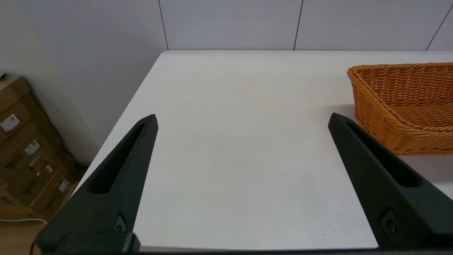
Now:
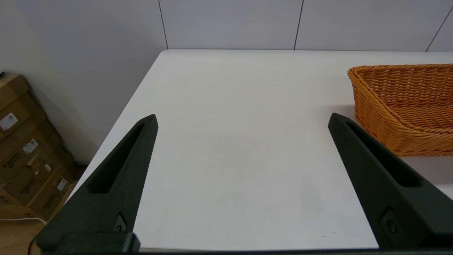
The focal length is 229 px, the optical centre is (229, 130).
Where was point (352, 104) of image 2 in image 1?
[352, 103]
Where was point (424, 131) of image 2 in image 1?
[423, 129]
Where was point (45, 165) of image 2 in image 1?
[46, 166]
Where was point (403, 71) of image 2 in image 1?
[403, 70]
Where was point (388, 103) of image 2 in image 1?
[387, 102]
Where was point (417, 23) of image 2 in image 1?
[416, 22]
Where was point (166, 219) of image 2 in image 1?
[167, 218]
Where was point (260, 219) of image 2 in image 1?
[260, 218]
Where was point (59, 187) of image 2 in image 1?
[61, 188]
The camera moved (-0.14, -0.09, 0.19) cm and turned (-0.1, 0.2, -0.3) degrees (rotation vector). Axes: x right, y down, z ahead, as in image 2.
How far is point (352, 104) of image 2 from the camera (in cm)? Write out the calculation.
Match in image 1: (352, 103)
Lens distortion: small
Without the rotation = (352, 103) rotated by (0.1, -0.2, 0.3) degrees = (351, 103)
Parallax in x = 351 − 352 = -1 px, too small to triangulate
Depth ≈ 50.7 cm
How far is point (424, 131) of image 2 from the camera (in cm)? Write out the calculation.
Match in image 1: (423, 129)
Lens distortion: small
Without the rotation = (423, 129) rotated by (0.1, -0.2, 0.3) degrees = (422, 130)
Parallax in x = 422 − 424 = -2 px, too small to triangulate
Depth ≈ 30.7 cm
